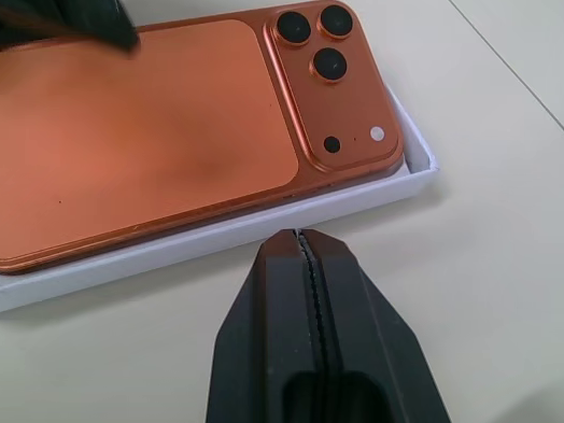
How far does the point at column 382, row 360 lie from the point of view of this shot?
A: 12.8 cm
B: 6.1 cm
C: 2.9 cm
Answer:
B
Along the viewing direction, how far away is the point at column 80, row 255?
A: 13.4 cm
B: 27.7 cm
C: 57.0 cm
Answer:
A
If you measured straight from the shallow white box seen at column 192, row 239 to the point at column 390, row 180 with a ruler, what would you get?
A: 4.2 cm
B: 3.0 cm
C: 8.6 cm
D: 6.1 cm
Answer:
C
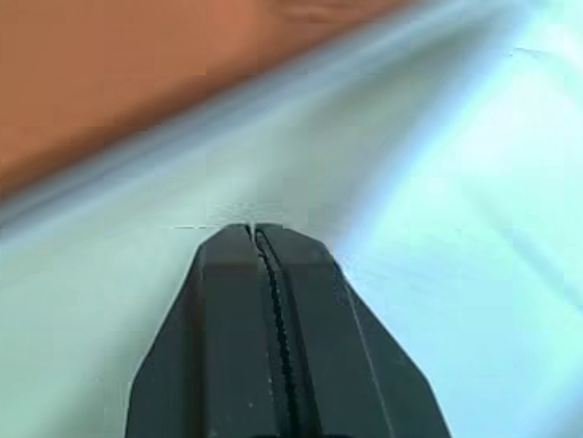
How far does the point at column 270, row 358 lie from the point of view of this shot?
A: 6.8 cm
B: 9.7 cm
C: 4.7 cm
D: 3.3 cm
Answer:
A
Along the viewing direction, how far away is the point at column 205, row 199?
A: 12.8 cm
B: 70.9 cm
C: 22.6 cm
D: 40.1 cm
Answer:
A
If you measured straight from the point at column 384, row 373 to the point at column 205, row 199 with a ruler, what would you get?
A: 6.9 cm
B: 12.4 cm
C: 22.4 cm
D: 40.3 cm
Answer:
A
